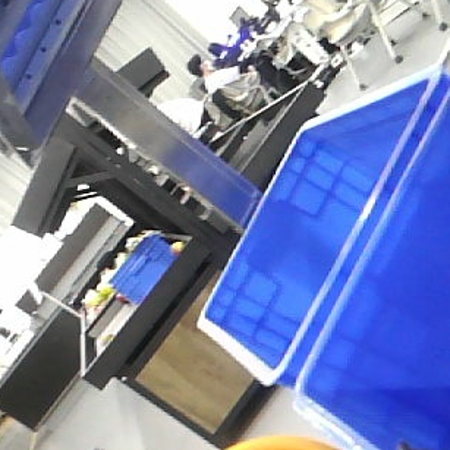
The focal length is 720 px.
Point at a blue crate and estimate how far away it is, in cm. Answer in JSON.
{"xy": [320, 207], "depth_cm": 102.2}
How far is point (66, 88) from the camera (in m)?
0.94
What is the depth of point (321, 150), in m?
1.02
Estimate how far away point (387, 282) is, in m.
0.59
